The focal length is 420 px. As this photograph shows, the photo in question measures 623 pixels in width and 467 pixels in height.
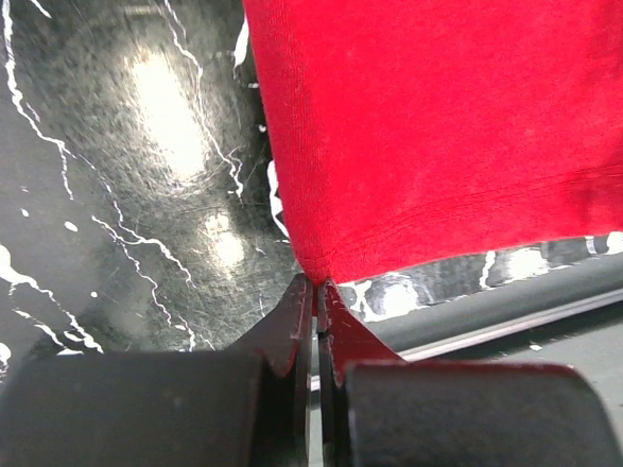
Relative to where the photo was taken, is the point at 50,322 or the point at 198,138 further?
the point at 50,322

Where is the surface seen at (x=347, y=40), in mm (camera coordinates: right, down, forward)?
(10, -55, 118)

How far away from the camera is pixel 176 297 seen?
0.170 metres

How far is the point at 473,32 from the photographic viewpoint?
0.120 meters

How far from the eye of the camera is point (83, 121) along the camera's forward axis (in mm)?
135

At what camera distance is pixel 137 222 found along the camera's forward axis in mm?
153

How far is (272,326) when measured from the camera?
0.316ft

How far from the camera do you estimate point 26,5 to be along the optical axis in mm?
120

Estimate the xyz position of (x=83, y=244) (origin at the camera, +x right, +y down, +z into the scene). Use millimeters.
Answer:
(-85, 4, 155)

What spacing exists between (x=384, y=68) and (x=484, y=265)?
99 mm

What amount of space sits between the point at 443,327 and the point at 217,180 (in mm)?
133

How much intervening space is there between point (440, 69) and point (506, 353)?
148mm

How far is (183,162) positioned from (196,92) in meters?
0.024

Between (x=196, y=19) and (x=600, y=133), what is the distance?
5.30 inches

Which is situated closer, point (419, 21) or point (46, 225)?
point (419, 21)

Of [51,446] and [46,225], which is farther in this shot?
[46,225]

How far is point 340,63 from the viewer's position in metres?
0.120

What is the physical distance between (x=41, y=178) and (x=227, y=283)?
75mm

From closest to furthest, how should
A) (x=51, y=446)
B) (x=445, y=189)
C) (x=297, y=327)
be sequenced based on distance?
(x=51, y=446)
(x=297, y=327)
(x=445, y=189)

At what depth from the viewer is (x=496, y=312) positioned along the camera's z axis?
0.673 ft

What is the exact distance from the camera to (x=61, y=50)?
0.412 feet

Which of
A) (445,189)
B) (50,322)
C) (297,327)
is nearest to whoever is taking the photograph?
(297,327)

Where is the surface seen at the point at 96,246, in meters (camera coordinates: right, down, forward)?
(-0.080, 0.005, 0.156)
